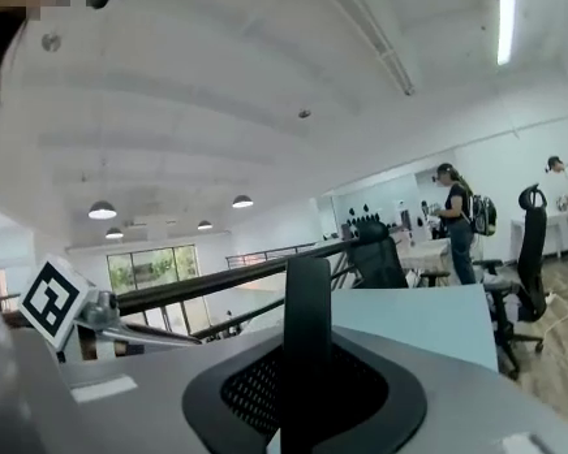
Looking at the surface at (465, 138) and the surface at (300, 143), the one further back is the surface at (300, 143).
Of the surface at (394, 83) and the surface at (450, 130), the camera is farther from the surface at (394, 83).
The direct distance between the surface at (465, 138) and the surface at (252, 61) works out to 10.8 ft.
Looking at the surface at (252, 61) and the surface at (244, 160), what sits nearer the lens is the surface at (252, 61).
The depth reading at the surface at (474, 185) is 6.7 ft.
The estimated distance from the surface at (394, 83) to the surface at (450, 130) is 4.1 ft.
